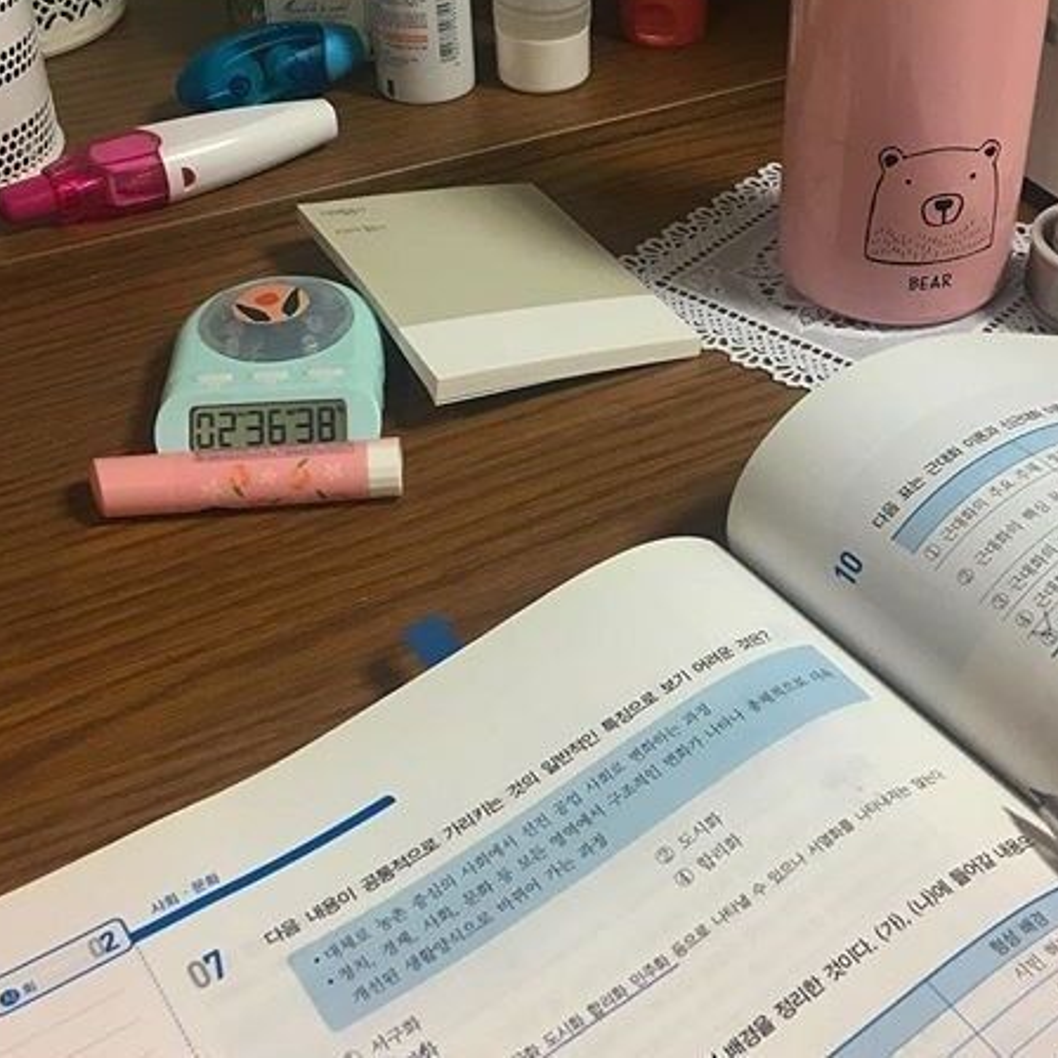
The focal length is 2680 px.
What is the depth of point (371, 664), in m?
0.73
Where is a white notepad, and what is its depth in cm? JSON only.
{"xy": [494, 289], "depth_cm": 85.4}
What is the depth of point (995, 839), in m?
0.67
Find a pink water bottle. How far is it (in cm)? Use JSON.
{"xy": [917, 12], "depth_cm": 79.5}
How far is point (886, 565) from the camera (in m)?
0.72
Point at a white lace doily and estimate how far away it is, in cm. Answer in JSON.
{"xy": [761, 298], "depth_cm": 86.4}
